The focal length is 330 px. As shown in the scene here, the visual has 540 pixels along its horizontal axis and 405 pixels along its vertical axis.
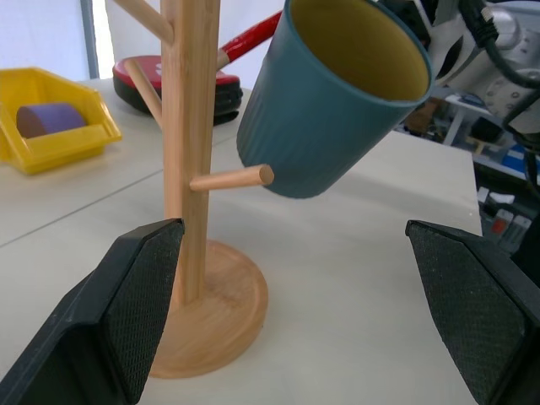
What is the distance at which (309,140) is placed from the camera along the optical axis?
0.17 m

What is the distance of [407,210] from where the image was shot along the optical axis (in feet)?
1.37

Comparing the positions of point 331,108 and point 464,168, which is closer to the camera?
point 331,108

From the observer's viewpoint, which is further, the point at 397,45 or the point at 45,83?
the point at 45,83

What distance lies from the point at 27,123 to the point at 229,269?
1.138ft

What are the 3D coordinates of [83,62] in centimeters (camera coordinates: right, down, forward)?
(-51.6, -39.2, 91.0)

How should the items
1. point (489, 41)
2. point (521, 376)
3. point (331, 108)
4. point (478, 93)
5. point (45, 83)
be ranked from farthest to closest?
1. point (45, 83)
2. point (478, 93)
3. point (489, 41)
4. point (331, 108)
5. point (521, 376)

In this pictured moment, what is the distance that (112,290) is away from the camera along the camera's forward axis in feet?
0.20

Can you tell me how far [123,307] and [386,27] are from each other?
18.3 centimetres

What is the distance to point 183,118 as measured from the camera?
0.529ft

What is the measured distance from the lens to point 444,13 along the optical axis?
21.6 cm

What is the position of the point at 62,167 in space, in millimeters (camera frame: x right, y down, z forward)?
(-241, -42, 383)

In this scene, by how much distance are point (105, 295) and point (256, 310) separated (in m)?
0.20

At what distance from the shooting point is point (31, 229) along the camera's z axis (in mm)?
293

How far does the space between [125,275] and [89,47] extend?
41.95 inches

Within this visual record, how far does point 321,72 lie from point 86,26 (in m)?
1.00

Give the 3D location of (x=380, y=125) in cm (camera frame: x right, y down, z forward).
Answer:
(5.1, -3.6, 15.3)

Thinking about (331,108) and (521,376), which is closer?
(521,376)

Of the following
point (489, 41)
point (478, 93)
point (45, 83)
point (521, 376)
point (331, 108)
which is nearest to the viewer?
point (521, 376)

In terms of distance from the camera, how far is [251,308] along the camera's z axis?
247mm

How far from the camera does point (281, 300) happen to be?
26.8 cm

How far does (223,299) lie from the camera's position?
0.25 m

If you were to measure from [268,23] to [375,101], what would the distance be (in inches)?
3.22
